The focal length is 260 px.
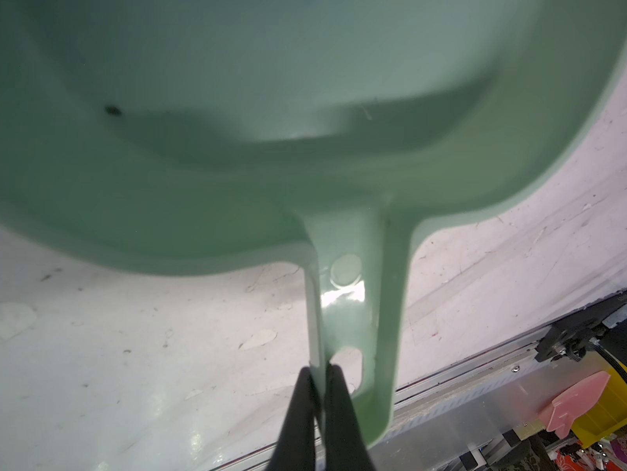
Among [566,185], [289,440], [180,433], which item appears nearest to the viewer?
[289,440]

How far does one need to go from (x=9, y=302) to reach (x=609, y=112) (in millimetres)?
234

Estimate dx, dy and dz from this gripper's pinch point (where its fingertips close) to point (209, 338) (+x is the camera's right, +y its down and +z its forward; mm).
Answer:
(-47, -8, 23)

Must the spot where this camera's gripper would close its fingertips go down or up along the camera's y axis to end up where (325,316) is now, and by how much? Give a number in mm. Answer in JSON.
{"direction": "up", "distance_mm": 27}

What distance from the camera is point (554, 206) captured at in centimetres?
14.1

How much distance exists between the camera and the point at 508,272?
168 mm

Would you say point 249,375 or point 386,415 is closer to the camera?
point 386,415

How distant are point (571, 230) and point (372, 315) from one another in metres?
0.167

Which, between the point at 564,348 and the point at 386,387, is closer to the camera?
the point at 386,387

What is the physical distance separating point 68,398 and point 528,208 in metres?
0.227

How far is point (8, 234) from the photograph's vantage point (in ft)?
0.235

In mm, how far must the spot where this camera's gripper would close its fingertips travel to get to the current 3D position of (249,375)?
64

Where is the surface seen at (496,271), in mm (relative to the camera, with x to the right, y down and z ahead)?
(115, 21, 163)

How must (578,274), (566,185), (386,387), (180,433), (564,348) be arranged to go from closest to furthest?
(386,387) → (566,185) → (180,433) → (578,274) → (564,348)

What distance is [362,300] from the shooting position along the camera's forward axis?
0.083 m

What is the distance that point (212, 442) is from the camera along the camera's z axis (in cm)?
17.5

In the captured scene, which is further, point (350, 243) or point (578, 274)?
point (578, 274)

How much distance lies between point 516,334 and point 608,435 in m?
0.689

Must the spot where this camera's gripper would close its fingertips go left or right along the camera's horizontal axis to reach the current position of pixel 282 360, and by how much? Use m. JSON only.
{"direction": "left", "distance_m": 0.019}

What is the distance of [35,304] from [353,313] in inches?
3.87

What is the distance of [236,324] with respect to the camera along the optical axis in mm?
118

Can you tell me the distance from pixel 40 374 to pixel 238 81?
0.122 metres

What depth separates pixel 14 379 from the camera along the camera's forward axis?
99 millimetres

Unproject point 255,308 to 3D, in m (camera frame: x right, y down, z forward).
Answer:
(-0.025, 0.029, 0.116)

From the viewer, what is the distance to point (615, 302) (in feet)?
0.911

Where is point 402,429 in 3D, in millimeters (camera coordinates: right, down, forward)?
(104, 210, 307)

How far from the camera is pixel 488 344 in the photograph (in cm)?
23.3
